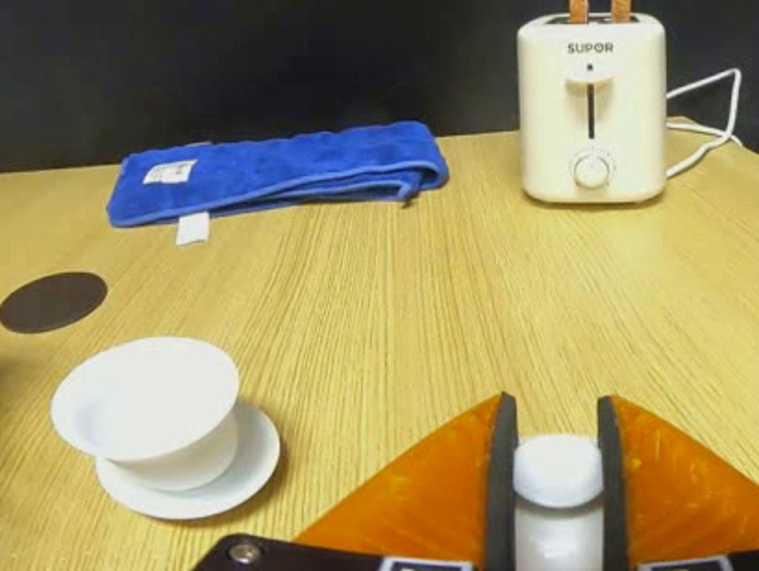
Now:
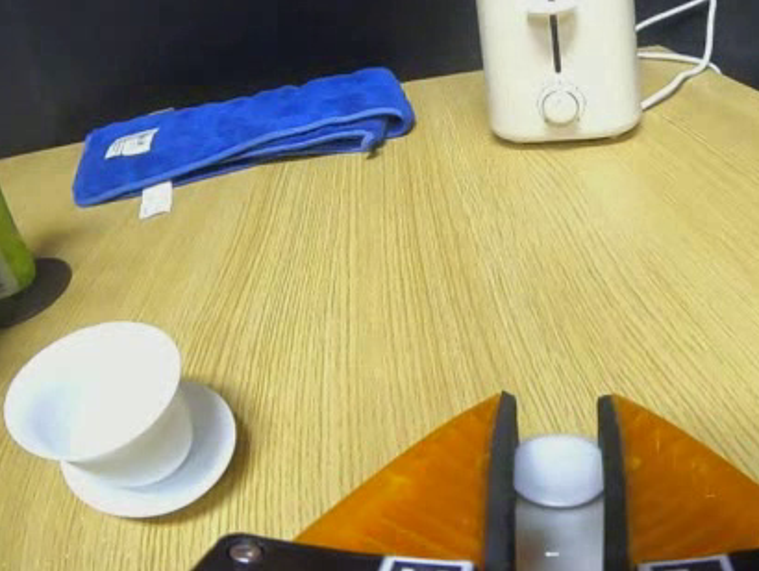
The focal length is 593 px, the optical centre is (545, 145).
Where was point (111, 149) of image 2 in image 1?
[149, 175]
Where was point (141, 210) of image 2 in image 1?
[178, 236]
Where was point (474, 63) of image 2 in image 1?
[509, 125]
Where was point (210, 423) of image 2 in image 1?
[255, 438]
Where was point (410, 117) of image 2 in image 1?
[443, 171]
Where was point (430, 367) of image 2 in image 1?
[464, 401]
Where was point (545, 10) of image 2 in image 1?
[583, 78]
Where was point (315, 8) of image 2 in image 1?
[358, 58]
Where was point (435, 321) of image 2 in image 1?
[470, 360]
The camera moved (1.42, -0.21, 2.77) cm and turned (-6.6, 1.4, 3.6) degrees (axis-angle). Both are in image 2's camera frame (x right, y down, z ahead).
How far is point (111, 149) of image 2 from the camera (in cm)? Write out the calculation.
In image 1: (149, 175)
Lens distortion: too large to triangulate
Depth by eye ≈ 51.5 cm
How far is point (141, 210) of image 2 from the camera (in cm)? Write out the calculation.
In image 1: (178, 236)
Lens distortion: too large to triangulate
Depth by eye ≈ 43.1 cm
